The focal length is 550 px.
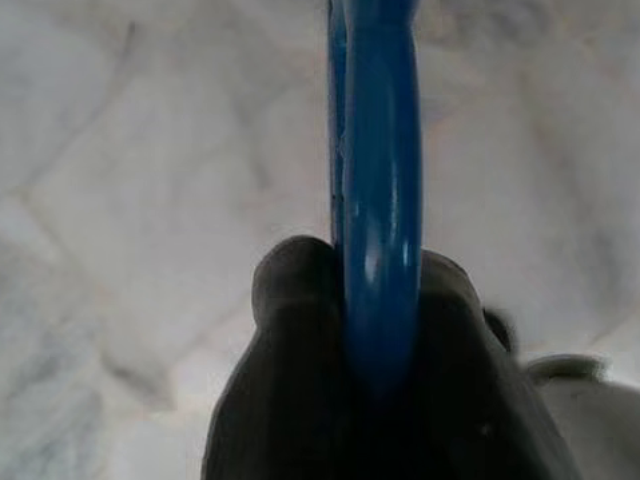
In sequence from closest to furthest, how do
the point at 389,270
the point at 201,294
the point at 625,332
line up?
1. the point at 389,270
2. the point at 625,332
3. the point at 201,294

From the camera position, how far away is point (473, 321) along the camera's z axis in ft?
0.229

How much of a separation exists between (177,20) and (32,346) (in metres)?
0.479

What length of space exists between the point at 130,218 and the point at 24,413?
31.2 centimetres

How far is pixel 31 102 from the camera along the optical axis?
30.60 inches

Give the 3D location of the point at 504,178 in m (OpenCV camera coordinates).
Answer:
(0.211, -0.070, 0.621)

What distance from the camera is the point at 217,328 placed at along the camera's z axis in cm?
69.4

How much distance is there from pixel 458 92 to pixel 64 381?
2.066 ft

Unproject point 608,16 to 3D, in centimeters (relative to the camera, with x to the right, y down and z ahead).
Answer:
(32.0, -24.7, 60.2)

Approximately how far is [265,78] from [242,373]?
65.2 centimetres

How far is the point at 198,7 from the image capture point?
0.696 m

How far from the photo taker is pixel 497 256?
0.624 metres

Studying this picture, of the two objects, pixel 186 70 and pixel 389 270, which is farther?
pixel 186 70

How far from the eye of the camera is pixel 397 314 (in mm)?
63

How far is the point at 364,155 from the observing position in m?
0.064

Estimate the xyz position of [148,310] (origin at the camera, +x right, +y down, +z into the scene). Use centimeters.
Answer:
(-22.3, 9.3, 70.9)

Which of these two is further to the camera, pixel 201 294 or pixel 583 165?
pixel 201 294

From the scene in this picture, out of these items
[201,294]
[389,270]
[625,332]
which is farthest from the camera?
[201,294]

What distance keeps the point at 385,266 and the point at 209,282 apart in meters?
0.652

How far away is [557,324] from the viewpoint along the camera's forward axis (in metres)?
0.616

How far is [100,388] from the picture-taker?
28.38 inches

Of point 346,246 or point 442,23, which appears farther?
point 442,23

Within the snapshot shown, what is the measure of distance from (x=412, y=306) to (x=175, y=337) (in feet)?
2.230
